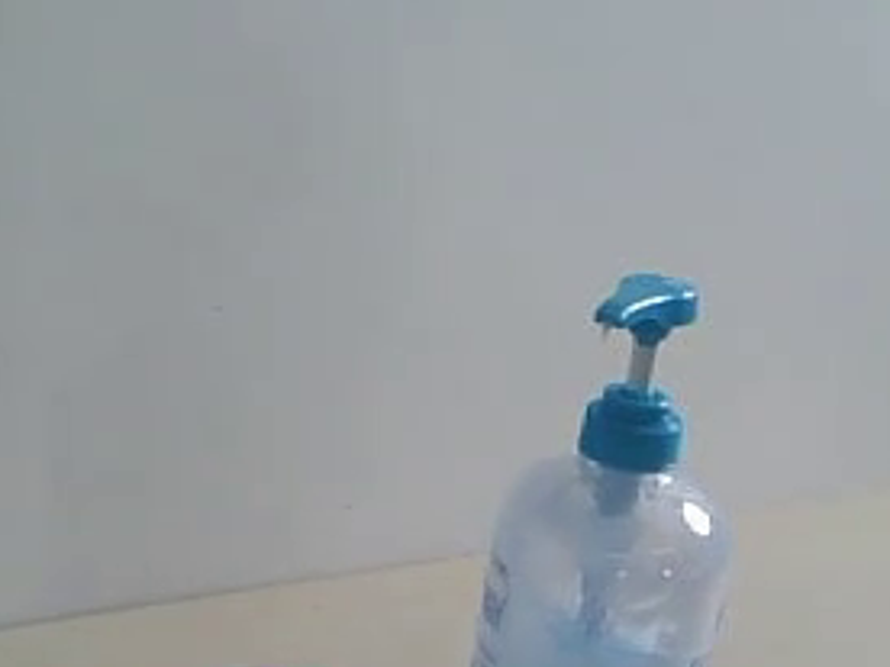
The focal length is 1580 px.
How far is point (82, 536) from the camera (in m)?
0.791
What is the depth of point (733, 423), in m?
0.984
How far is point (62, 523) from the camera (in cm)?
78.3
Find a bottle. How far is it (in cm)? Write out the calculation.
Location: (611, 546)
Endpoints: (484, 583), (714, 634)
Size in pixels = √((714 − 484)² + (634 − 583)²) = 236 px
Physical size ≈ 8.4 cm
Distance = focal length × physical size / size in pixels = 1580 × 8.4 / 236 = 56.2 cm
